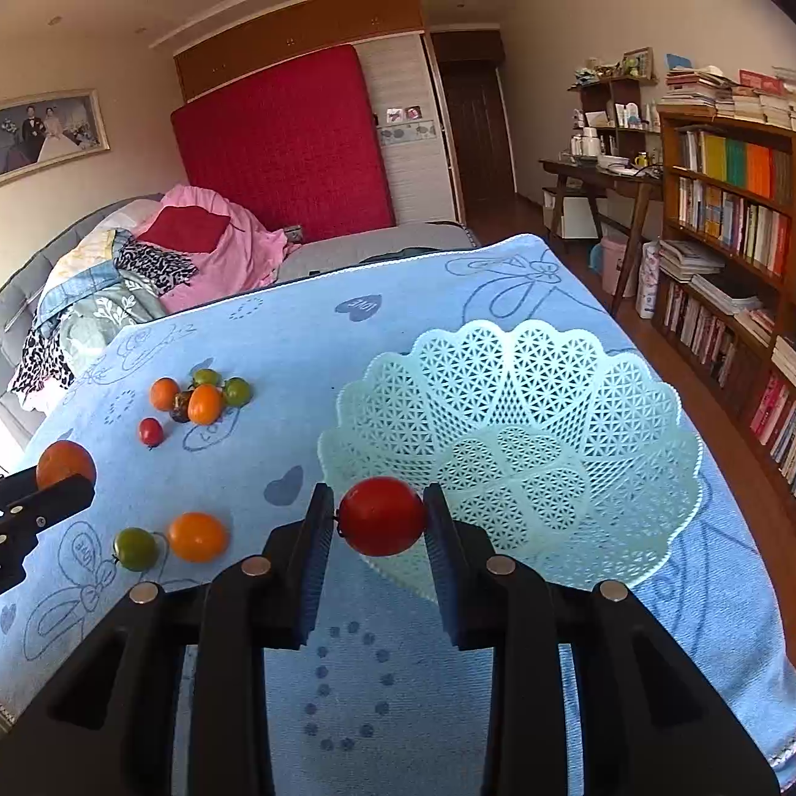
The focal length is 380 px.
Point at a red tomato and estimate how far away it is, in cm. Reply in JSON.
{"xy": [382, 516], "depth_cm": 11.0}
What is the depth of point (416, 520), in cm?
11.2
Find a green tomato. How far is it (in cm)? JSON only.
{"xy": [136, 548], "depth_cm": 22.5}
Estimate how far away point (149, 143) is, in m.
2.214
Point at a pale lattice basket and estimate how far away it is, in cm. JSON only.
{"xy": [533, 441], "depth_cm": 24.7}
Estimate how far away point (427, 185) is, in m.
3.015
